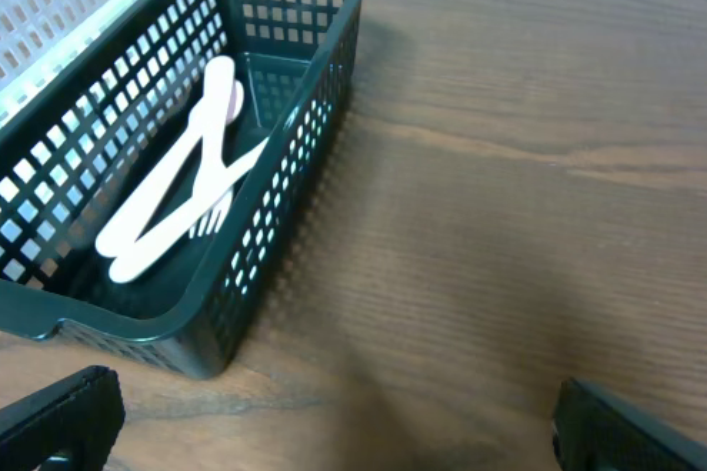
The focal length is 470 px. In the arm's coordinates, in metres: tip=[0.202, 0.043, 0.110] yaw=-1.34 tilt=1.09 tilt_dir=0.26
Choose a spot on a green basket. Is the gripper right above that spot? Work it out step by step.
Green basket: pixel (52, 316)
Going straight down, the gripper lands: below the image
Gap right in the image ≈ -0.092 m
Gap up in the image ≈ 0.039 m
Image right, in the arm's axes = (cos(yaw), sin(yaw)) = (cos(-1.34), sin(-1.34)) = (0.229, -0.973)
Image up, in the arm's axes = (-sin(yaw), cos(yaw)) = (0.973, 0.229)
Move = gap right × image right + gap up × image up = -0.092 × (0.229, -0.973) + 0.039 × (0.973, 0.229) = (0.017, 0.098) m
New position = tip + move = (0.202, 0.043) + (0.017, 0.098) = (0.219, 0.141) m
Length of the move = √(0.017² + 0.098²) = 0.099 m
Lined up (within 0.02 m)? 0.099 ≥ 0.02, so no
